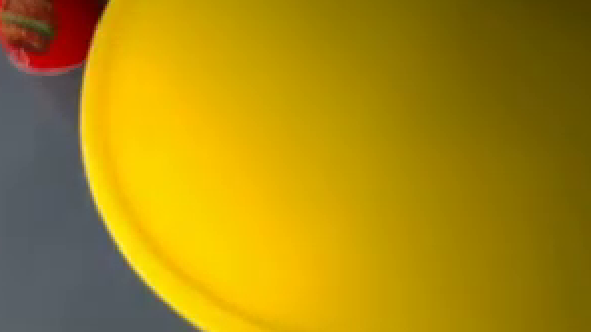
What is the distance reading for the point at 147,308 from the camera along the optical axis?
1.022 feet

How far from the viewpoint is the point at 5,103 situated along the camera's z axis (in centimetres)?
42.5

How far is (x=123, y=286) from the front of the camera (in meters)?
0.323

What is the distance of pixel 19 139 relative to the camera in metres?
0.402

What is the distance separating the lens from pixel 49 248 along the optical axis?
1.141ft

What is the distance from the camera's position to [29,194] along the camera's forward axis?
0.374 meters

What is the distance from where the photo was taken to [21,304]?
0.329m

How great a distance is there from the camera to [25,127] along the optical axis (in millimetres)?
408

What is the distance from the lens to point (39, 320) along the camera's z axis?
0.321m
